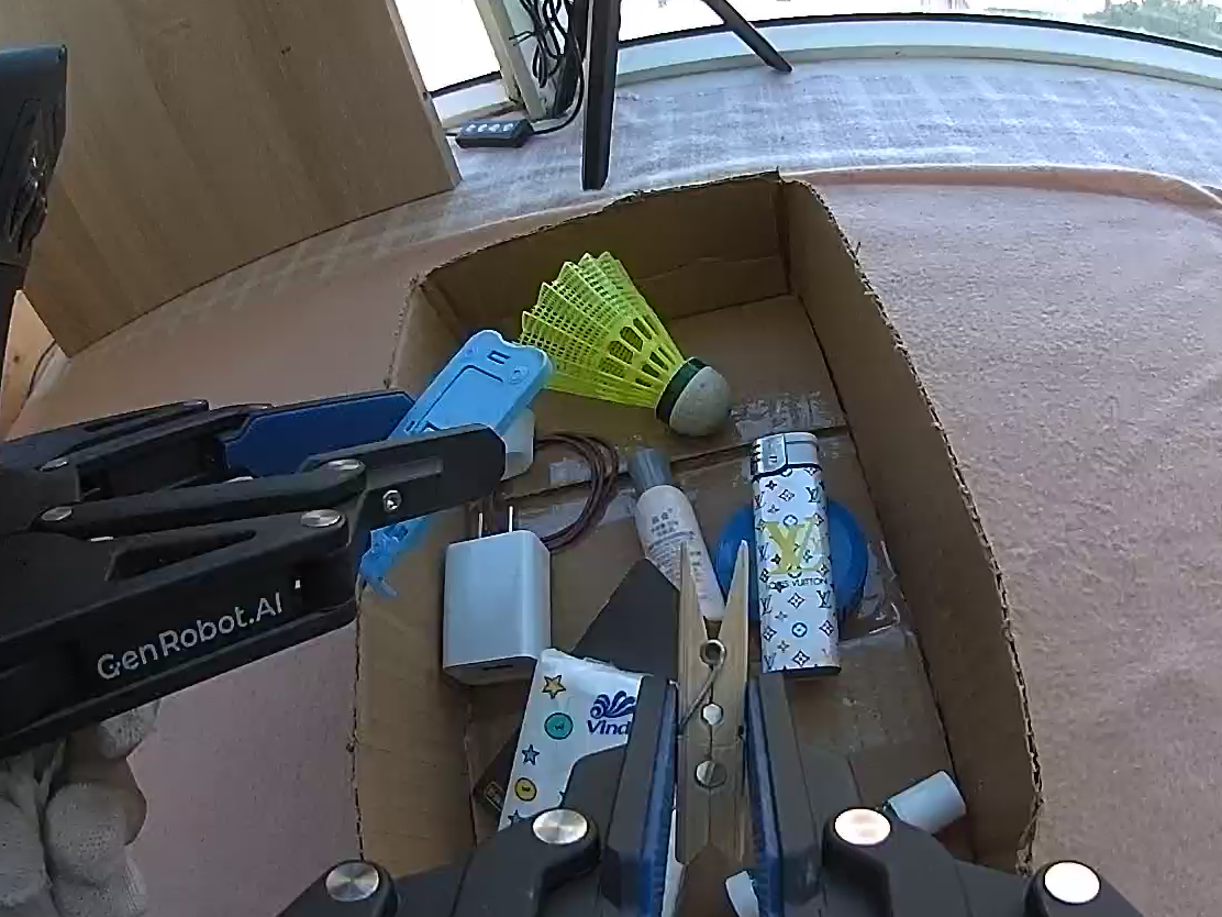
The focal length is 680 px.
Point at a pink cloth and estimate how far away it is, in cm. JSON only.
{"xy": [1200, 474], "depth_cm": 22.1}
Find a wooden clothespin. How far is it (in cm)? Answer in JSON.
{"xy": [711, 694], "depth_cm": 11.6}
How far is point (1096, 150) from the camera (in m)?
0.34
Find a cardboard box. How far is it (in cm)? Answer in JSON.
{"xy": [936, 463], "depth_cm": 17.9}
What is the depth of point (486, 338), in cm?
18.3
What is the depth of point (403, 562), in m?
0.21
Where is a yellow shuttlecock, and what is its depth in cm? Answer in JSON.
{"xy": [613, 347], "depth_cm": 23.7}
